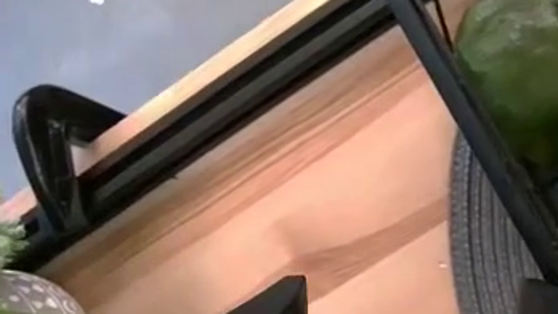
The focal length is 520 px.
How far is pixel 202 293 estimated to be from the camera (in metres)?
0.262

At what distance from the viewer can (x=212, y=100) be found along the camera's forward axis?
0.268 m

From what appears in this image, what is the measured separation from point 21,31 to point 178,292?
1.600 meters

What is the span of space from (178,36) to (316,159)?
49.44 inches

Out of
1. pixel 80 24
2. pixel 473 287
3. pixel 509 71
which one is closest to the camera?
pixel 509 71

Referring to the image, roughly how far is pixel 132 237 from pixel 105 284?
1.11 inches

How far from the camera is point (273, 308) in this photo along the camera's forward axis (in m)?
0.087

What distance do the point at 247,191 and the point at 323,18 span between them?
91mm

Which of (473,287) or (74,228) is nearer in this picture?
(473,287)

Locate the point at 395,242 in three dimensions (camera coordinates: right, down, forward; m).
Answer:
(0.053, 0.039, 0.230)

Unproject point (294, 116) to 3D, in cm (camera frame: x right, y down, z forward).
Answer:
(0.9, -2.0, 26.7)

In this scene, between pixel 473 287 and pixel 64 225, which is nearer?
pixel 473 287

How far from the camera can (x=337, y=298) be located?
23.4cm

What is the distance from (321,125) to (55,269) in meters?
0.165

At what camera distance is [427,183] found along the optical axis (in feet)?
0.759

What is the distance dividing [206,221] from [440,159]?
0.397 feet

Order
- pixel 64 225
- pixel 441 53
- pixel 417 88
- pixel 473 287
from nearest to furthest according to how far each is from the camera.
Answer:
pixel 441 53
pixel 473 287
pixel 417 88
pixel 64 225

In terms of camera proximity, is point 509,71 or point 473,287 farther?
point 473,287

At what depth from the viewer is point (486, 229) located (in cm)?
21.5

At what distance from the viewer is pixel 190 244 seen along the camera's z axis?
10.70 inches

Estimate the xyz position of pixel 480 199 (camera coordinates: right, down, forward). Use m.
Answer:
(0.089, 0.018, 0.219)

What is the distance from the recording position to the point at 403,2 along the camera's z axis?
0.128m

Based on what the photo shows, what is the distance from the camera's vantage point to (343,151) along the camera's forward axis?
252 mm
